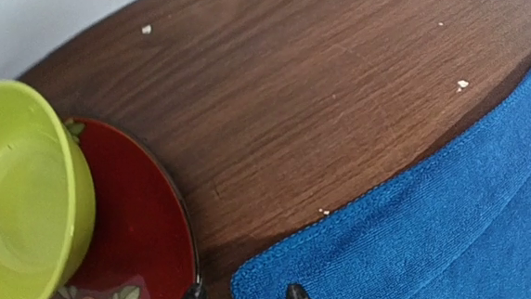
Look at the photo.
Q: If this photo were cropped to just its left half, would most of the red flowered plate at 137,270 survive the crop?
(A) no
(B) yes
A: (B) yes
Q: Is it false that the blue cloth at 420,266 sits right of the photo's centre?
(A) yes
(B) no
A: (B) no
